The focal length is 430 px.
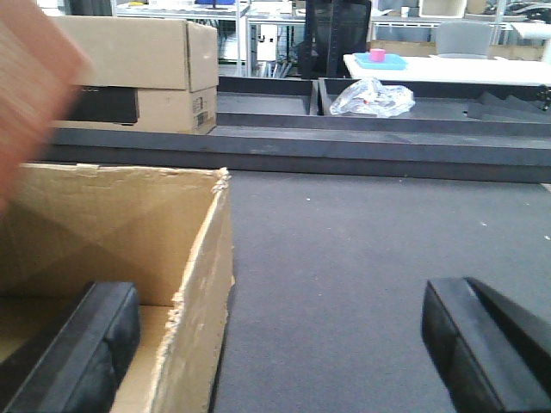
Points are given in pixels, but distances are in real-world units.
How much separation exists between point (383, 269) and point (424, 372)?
182 millimetres

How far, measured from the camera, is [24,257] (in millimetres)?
512

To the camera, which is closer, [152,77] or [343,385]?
[343,385]

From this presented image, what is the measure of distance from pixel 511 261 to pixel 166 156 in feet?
2.223

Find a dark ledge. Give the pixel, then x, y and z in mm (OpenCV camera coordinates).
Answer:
(301,147), at (56, -95, 890)

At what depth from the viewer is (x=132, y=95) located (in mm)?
894

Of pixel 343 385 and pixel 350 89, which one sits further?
pixel 350 89

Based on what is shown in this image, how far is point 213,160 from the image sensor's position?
922mm

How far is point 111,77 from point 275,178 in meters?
0.394

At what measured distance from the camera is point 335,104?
4.983ft

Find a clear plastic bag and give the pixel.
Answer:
(372, 96)

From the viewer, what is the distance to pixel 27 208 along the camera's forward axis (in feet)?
1.581

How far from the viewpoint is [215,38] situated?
3.391 ft

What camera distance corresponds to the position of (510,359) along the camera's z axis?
0.261 ft

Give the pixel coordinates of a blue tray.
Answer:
(393,63)

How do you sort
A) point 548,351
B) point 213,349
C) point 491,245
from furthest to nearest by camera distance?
point 491,245 → point 213,349 → point 548,351

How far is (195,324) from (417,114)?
1443 millimetres

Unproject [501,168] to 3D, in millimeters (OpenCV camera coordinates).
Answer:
(466, -51, 884)

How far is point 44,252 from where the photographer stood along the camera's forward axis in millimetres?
507

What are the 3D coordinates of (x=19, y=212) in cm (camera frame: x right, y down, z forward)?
(-28.7, 2.3, 48.4)
